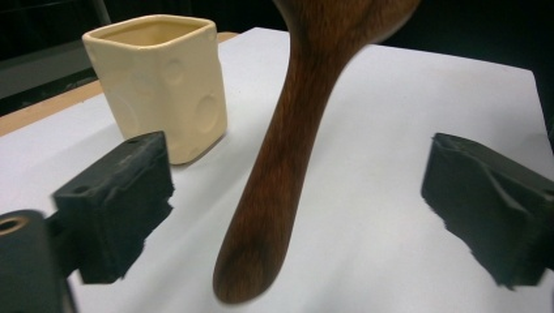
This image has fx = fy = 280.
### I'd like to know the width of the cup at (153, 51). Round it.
roughly 4 inches

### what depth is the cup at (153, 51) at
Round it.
It's roughly 8 inches from the lens.

